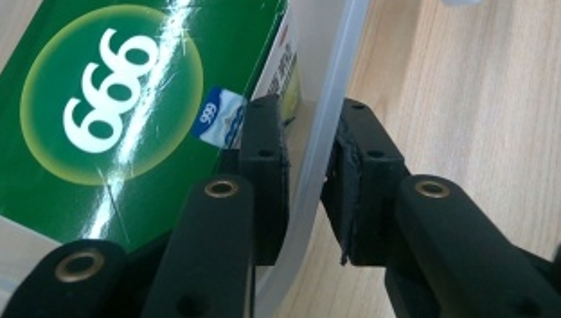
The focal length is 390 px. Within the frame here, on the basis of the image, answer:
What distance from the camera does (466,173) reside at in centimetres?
17.0

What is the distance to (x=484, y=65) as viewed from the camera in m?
0.180

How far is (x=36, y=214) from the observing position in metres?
0.099

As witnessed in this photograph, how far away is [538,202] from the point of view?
0.539ft

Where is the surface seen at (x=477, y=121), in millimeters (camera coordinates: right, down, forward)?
(89, -17, 175)

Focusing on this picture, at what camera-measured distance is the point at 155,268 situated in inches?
2.71

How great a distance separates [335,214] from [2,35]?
222mm

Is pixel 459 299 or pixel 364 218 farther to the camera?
pixel 364 218

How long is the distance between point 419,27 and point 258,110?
126 mm

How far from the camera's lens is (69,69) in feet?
0.354

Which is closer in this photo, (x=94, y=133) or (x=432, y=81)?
(x=94, y=133)

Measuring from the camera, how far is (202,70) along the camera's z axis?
0.104m

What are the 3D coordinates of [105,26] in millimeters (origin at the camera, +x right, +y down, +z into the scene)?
(-51, -39, 110)

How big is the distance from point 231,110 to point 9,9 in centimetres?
19.6

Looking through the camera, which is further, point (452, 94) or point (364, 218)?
point (452, 94)

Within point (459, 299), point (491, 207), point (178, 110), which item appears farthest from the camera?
point (491, 207)

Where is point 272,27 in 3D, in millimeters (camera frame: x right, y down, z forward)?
(-2, -36, 105)

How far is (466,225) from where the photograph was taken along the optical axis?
0.064 m

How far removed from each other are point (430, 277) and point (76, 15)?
0.115 meters

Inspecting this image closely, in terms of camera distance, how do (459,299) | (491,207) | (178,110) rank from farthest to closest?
(491,207) → (178,110) → (459,299)

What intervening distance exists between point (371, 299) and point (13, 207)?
0.429 ft

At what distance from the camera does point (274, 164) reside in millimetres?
76

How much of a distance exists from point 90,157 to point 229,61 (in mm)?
44
